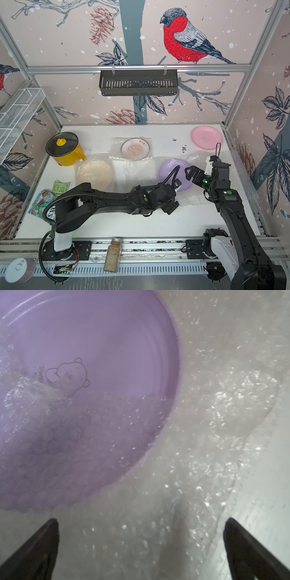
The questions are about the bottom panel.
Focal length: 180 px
Query: how much sideways and how much vertical for the gripper to target the lilac plate at 83,334
Result: Shift it 0.055 meters to the left and 0.079 meters up.
Query: How far away along the pointing direction is the lilac plate at 83,334 from the gripper fingertips?
Result: 0.135 meters or so.
